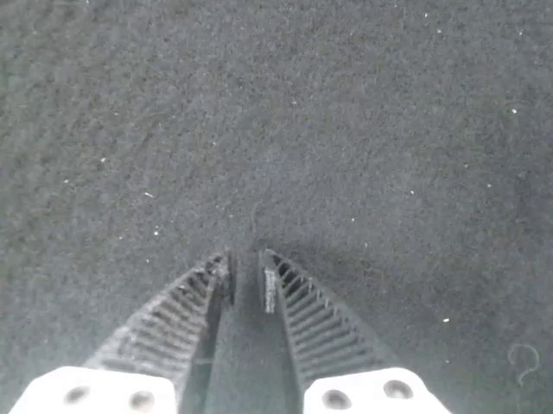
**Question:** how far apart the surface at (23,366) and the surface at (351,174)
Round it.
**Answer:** A string stretched from the surface at (23,366) to the surface at (351,174) would measure 5 inches.

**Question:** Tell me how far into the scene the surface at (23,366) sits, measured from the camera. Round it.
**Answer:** The estimated depth of the surface at (23,366) from the camera is 6 inches.

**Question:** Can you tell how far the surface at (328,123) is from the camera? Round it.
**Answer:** Seen from the camera, the surface at (328,123) lies at a depth of 6 inches.

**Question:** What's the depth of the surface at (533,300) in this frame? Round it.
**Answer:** The camera is separated from the surface at (533,300) by 6 inches.

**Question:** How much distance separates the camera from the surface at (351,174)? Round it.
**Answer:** From where the picture was taken, the surface at (351,174) is about 6 inches away.

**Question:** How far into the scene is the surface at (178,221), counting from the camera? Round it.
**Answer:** The surface at (178,221) lies at roughly 6 inches from the camera.

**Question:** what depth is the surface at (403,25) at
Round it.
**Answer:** The estimated depth of the surface at (403,25) from the camera is 6 inches.

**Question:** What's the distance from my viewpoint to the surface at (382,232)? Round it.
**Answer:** The camera's distance to the surface at (382,232) comes out to 6 inches.

